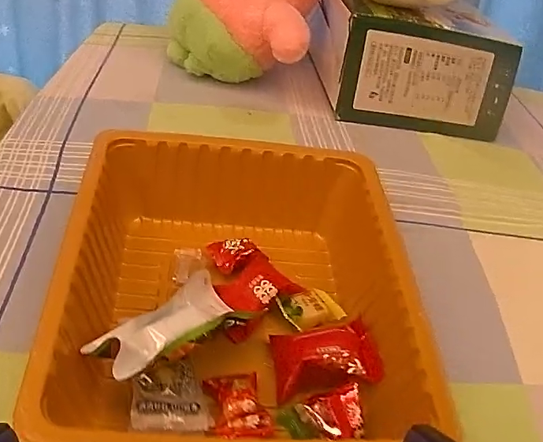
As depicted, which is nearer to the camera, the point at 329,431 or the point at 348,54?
the point at 329,431

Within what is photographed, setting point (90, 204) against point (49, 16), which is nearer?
point (90, 204)

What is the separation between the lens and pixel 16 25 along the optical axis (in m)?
1.15

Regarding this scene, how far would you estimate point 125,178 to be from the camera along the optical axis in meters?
0.45

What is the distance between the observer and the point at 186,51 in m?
0.70

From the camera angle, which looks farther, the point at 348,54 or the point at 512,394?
the point at 348,54

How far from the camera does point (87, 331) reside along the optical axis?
1.077 feet

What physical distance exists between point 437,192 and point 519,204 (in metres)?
0.10

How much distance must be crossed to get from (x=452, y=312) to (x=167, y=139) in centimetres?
25.6

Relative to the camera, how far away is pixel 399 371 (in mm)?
323

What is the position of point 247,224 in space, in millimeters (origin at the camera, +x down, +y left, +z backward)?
(3, 19, -476)

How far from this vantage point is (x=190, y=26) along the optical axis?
2.172 ft

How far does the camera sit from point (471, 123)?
66.5 cm

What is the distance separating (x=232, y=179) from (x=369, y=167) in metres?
0.11

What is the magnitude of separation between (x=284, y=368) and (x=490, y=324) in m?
0.19

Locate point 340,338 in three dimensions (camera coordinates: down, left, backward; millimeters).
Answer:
(70, -42, -349)

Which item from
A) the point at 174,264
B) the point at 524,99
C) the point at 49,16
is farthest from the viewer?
the point at 49,16

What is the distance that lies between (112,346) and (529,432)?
278 millimetres

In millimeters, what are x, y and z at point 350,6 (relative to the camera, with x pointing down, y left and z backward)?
(-233, -88, -610)

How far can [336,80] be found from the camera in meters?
0.66

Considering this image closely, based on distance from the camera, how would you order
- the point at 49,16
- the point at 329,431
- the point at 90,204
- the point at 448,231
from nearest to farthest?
the point at 329,431 < the point at 90,204 < the point at 448,231 < the point at 49,16

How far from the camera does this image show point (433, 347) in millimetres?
315

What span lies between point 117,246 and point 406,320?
0.21 metres
